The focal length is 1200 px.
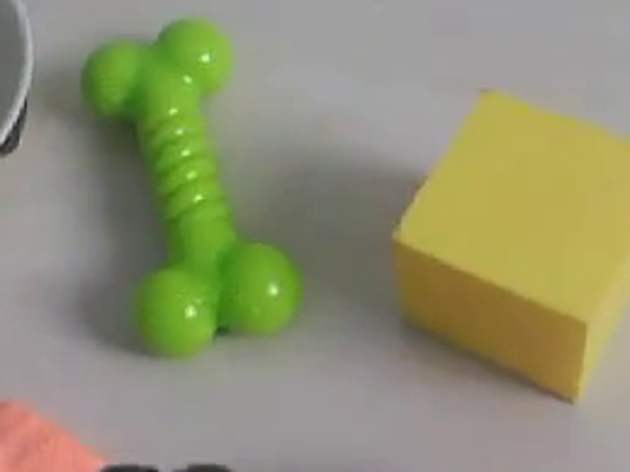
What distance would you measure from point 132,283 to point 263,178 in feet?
0.21

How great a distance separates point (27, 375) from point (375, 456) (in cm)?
12.4

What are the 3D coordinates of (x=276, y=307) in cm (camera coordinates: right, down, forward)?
(-1.3, 2.3, 39.1)

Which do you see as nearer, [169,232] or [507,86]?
[169,232]

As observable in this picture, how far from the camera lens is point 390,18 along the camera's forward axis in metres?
0.48

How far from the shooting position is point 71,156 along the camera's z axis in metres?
0.46

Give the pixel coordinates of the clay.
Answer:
(6, 470)

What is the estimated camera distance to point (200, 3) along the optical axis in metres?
0.49

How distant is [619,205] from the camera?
359 mm

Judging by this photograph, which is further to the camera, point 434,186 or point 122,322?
point 122,322

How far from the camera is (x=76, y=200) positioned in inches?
17.60

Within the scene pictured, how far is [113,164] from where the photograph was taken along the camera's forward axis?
45.4cm

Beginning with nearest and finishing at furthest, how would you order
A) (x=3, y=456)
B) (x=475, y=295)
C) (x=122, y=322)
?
(x=475, y=295), (x=3, y=456), (x=122, y=322)

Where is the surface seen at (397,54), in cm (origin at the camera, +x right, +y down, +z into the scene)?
(3.1, -6.9, 46.7)

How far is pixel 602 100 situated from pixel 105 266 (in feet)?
0.61

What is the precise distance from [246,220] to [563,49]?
0.13 meters

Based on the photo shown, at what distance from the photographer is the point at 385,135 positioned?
450 millimetres

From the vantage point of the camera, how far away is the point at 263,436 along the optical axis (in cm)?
39.8
